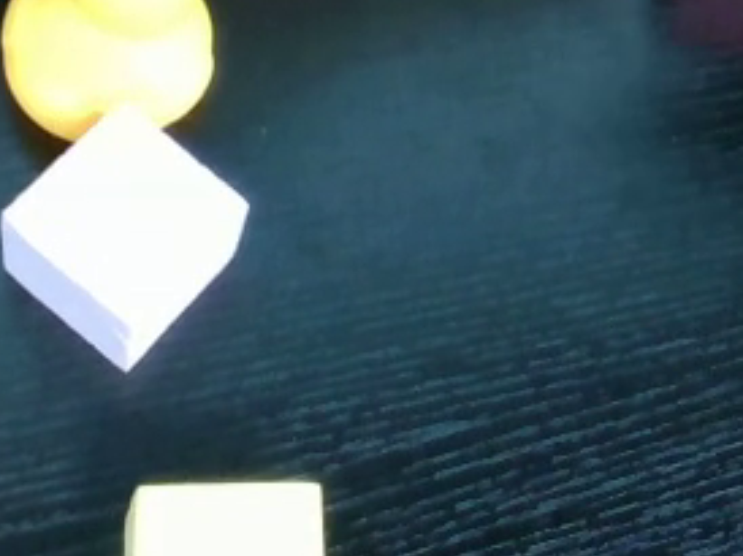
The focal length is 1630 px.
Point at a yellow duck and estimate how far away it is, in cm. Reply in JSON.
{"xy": [104, 31], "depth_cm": 36.6}
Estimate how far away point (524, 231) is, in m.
0.398
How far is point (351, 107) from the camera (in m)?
0.403
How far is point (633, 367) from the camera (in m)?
0.387
